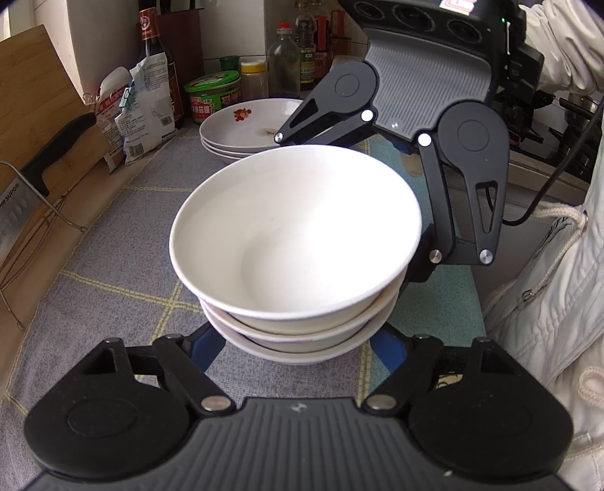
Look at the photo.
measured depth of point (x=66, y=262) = 0.237 metres
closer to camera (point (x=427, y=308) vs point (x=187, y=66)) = point (x=427, y=308)
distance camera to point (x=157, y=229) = 0.271 metres
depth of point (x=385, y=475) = 0.037 metres
